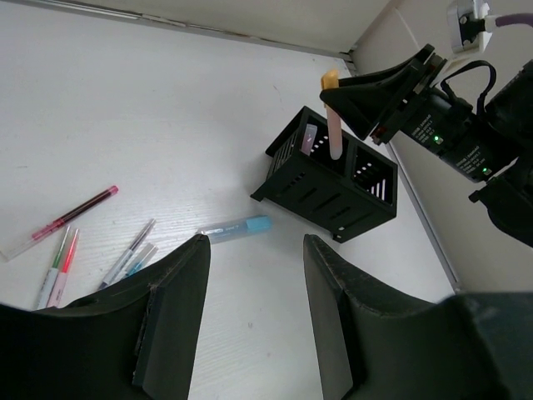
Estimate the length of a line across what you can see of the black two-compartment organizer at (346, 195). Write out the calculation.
Actual size ≈ 23.4 cm
Edge pixels: (269, 147), (395, 212)
Apparent size = √((395 - 269)² + (212 - 147)²) = 142 px
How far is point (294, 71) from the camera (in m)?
0.72
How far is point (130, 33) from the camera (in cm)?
55.2
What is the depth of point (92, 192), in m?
0.42
